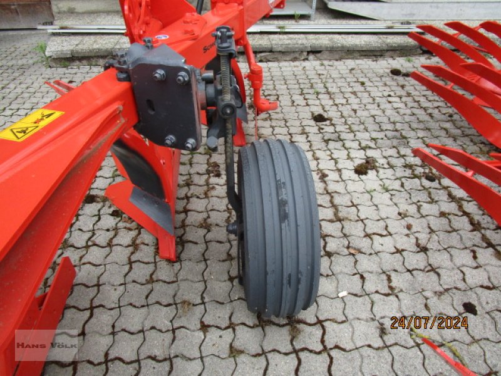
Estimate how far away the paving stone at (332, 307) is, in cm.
185.2
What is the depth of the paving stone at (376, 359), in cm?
165.1
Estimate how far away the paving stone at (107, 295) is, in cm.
190.8
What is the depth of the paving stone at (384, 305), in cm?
186.9
